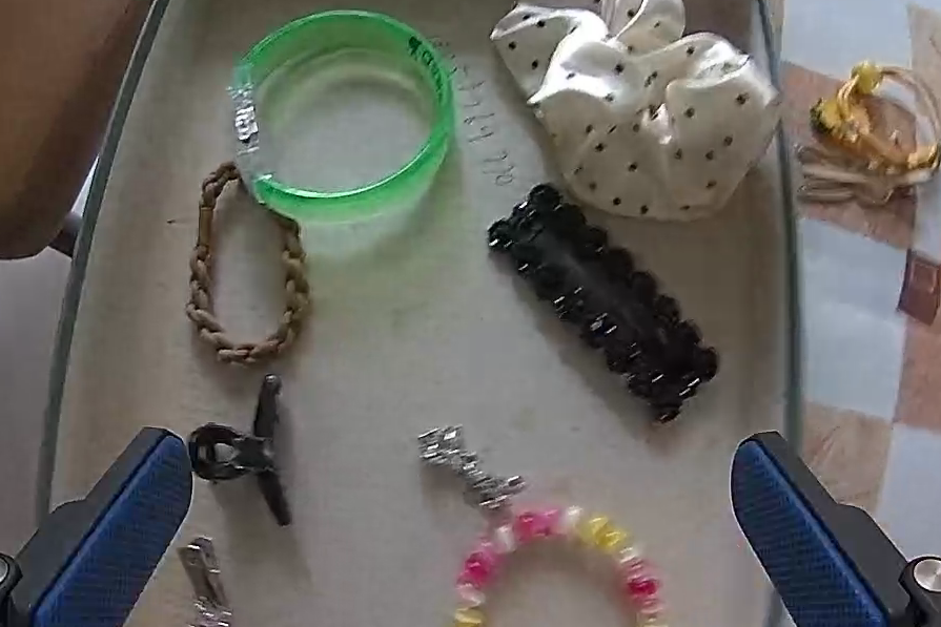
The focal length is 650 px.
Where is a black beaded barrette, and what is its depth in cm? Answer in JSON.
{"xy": [602, 318], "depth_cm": 18.6}
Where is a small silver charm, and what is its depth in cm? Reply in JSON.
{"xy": [473, 471], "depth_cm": 18.1}
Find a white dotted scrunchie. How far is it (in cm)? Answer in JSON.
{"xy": [634, 91], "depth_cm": 17.9}
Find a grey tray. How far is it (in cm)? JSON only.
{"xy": [781, 203], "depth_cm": 17.7}
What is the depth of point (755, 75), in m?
0.15
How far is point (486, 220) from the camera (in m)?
0.20
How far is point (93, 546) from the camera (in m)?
0.07
